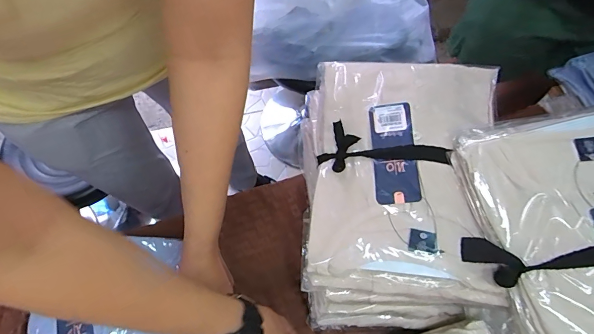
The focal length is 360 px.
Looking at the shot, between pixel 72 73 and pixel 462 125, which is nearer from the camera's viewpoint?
pixel 72 73

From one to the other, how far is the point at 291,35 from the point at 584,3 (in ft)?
1.80

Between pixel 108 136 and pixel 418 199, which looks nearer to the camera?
pixel 418 199

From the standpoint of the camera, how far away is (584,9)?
2.179 ft

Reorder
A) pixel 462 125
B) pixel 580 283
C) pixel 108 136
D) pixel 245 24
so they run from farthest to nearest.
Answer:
pixel 108 136 → pixel 462 125 → pixel 580 283 → pixel 245 24

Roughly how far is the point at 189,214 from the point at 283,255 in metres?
0.18

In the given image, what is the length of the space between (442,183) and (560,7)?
54.9cm

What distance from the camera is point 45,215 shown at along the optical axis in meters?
0.24

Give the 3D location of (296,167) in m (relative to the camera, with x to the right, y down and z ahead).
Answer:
(-0.005, 0.002, 1.297)

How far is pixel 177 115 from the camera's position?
36.0 centimetres

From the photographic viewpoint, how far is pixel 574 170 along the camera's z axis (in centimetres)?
37.0

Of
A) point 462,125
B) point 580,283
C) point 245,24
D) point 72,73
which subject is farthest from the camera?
point 462,125

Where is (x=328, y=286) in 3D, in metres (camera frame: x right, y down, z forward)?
(0.033, 0.129, 0.393)

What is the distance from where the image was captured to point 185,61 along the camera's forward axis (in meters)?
0.32

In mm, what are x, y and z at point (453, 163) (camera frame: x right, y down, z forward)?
(170, -4, 406)

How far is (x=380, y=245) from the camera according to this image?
1.236 feet

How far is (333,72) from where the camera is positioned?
0.46 meters

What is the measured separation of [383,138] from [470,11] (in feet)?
2.15

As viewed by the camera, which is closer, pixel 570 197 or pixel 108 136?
pixel 570 197

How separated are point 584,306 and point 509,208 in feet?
0.33

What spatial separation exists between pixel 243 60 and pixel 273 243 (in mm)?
294

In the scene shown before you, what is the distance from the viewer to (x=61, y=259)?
0.24m

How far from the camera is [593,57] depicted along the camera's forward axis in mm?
653
